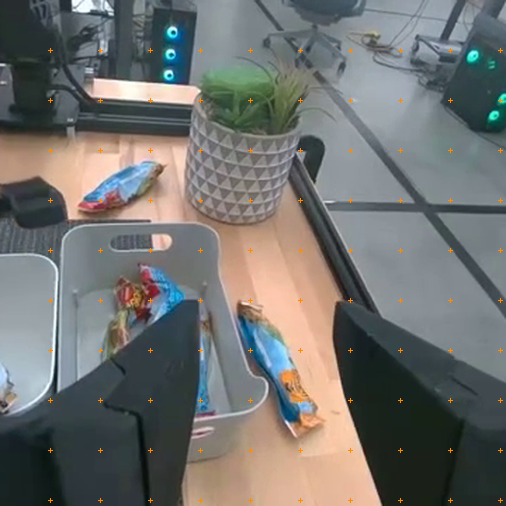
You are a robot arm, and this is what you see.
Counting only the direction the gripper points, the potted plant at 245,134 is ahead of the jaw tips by 41 cm.
